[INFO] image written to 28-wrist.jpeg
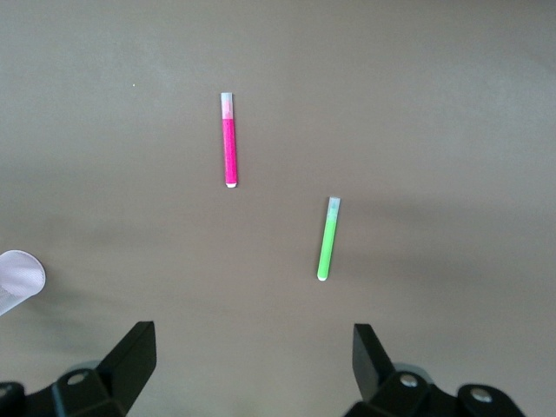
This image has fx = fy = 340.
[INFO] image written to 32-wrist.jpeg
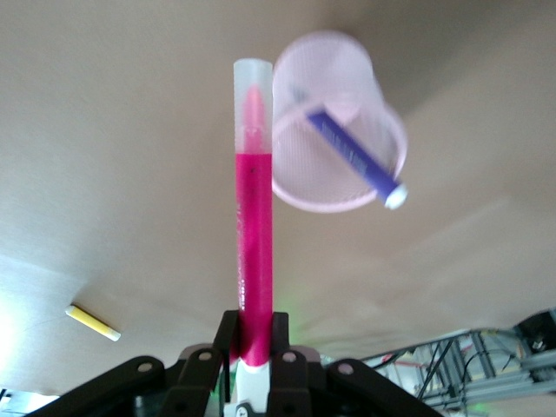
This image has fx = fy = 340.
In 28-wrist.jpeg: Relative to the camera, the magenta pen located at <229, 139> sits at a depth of 479 mm.
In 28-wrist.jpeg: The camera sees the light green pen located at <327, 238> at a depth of 510 mm.
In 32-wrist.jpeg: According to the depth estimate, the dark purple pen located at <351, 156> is 193 mm from the camera.
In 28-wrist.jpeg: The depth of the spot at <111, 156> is 498 mm.
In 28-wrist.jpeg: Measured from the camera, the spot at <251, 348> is 571 mm away.
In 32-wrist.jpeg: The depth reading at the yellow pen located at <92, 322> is 594 mm.
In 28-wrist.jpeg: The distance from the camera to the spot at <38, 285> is 538 mm.
